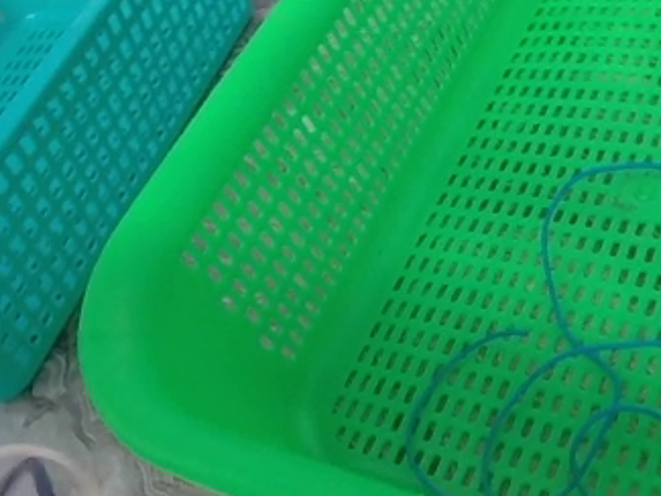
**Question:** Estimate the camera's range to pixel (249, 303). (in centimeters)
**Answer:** 28.8 cm.

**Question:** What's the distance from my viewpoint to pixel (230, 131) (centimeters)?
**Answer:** 28.1 cm.

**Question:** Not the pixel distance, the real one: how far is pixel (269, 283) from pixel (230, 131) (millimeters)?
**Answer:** 57 mm.

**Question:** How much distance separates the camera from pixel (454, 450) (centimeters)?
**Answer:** 27.3 cm.

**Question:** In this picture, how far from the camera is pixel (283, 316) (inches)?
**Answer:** 11.9 in.

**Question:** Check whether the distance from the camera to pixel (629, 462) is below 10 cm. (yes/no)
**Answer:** No.

